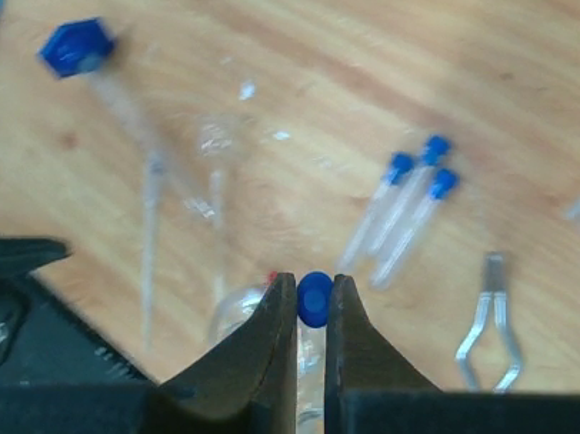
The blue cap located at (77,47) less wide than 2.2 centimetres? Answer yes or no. No.
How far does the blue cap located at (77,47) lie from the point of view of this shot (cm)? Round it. About 40 centimetres.
